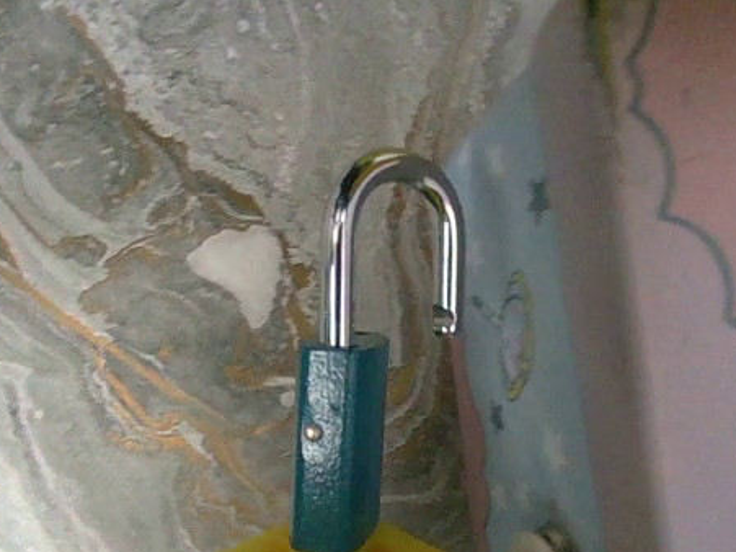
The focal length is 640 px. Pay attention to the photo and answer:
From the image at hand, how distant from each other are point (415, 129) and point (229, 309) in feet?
0.187

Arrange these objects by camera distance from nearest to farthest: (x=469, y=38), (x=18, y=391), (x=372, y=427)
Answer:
(x=372, y=427) < (x=18, y=391) < (x=469, y=38)

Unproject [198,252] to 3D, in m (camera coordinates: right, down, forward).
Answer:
(-0.036, -0.005, 0.133)

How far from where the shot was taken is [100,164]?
131 mm

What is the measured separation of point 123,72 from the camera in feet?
0.442

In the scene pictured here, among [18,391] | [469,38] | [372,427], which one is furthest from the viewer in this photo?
[469,38]

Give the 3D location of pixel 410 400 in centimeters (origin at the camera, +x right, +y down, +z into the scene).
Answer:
(0.9, 2.7, 13.6)

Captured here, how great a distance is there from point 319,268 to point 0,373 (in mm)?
69

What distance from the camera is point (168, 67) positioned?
137 millimetres

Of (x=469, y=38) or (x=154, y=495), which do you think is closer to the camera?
(x=154, y=495)

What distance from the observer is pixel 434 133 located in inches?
5.72

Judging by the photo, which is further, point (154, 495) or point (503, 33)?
point (503, 33)

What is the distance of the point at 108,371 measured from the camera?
126 millimetres

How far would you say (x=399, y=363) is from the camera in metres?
0.137

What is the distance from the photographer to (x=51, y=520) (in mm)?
121

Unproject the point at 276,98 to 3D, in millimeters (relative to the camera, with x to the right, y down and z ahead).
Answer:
(-20, -38, 140)

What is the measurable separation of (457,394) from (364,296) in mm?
29

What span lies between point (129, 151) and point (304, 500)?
0.293ft

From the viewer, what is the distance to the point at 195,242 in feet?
0.436

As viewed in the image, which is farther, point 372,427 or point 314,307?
point 314,307

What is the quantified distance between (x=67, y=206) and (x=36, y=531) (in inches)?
2.62

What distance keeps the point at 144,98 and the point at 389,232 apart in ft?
0.196

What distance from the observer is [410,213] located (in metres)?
0.142
